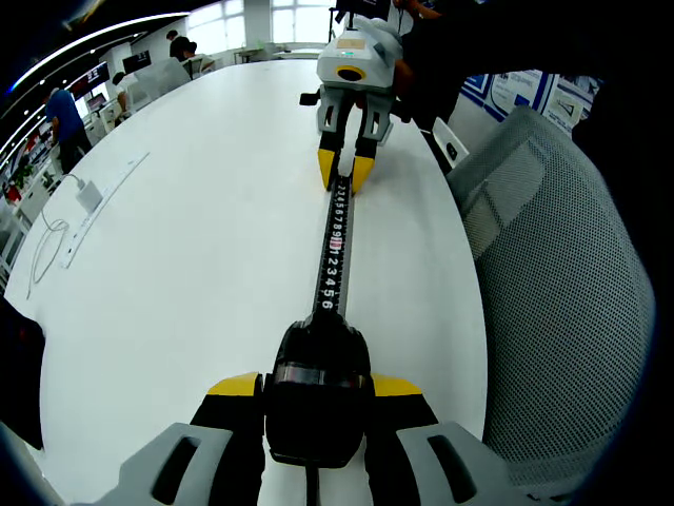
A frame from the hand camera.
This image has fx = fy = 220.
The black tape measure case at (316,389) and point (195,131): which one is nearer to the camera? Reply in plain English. Pretty sure it's the black tape measure case at (316,389).
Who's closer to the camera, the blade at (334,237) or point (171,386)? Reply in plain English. Point (171,386) sits closer.
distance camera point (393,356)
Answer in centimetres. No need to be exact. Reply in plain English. Depth: 17 cm.
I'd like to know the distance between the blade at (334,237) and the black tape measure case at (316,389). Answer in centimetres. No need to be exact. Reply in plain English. About 16 cm apart.
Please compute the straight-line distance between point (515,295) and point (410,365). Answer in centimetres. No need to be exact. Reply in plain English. roughly 15 cm
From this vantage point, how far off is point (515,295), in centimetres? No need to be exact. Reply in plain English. It's roughly 18 cm from the lens.
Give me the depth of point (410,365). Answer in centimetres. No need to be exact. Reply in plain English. Point (410,365) sits about 16 cm away.
